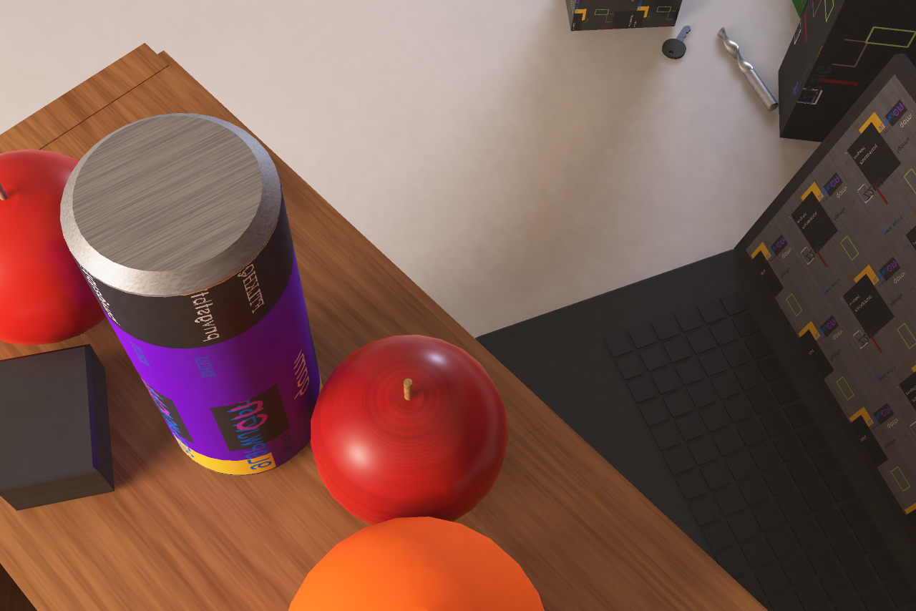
Q: What's the depth to the block at pixel x=54, y=428? Roughly is fine. Tell me briefly.
A: 35cm, roughly.
Q: Guess how far the can at pixel x=200, y=284 is from the lens. Roughly is fine. Answer in a sentence.
A: It's 25cm away.
Q: What is the depth separation between pixel x=314, y=231 and the key at pixel x=676, y=45, the farther of the two? Roughly is fine. Answer in a sentence.
A: My estimate is 52cm.
Q: Which one's nearer, the laptop at pixel x=770, y=376 or pixel x=562, y=461? Answer in a sentence.
A: The nearer one is pixel x=562, y=461.
Q: What is the true 3D distance from the block at pixel x=54, y=428 to the laptop at pixel x=770, y=376? Roughly is fine. Tell me briefly.
A: Around 55cm, point to point.
